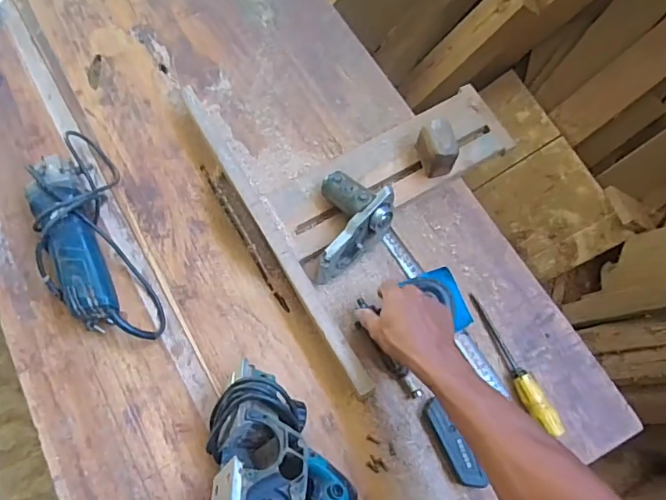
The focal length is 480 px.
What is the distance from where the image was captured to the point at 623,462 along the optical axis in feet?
3.834

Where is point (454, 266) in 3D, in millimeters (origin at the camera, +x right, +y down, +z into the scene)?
(172, 26, 695)

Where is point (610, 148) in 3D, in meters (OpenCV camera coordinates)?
(0.727, -0.265, 1.303)

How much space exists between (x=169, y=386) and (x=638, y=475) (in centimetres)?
114.4

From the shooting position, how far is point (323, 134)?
2.547ft

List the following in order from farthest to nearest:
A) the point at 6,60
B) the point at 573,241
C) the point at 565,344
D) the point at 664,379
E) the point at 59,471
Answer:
the point at 573,241 > the point at 664,379 > the point at 6,60 > the point at 565,344 > the point at 59,471

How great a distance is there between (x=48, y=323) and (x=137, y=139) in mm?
317

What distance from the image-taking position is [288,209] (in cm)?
70.8

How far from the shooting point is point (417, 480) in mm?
592

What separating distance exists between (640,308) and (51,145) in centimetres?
119.4

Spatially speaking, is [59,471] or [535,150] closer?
[59,471]

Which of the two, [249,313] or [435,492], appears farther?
[249,313]

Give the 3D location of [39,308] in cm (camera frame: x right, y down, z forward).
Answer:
(-42.0, 8.4, 66.3)

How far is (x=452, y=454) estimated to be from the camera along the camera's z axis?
588mm

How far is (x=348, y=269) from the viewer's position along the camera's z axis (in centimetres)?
69.8

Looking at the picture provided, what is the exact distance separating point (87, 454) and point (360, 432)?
1.151 ft

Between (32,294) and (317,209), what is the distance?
430mm

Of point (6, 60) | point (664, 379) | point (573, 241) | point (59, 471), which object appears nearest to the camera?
point (59, 471)

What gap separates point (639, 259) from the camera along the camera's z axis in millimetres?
1167

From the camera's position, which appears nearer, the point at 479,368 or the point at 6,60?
the point at 479,368

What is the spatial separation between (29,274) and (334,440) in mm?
500

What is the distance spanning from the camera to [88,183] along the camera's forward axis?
0.684m

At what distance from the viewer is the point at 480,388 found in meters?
0.458
